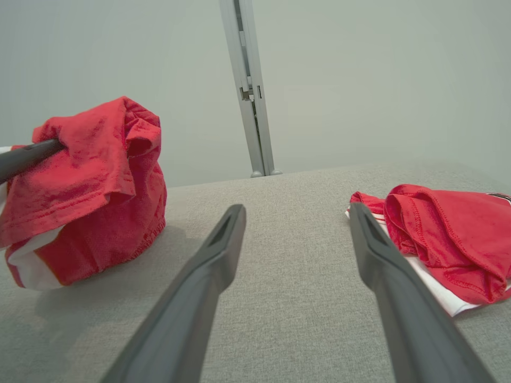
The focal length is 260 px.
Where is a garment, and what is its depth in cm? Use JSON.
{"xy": [91, 175], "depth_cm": 21.0}
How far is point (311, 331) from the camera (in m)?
0.228
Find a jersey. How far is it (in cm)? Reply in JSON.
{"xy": [480, 239], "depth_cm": 25.7}
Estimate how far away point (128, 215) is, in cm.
27.6
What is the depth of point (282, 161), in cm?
85.5
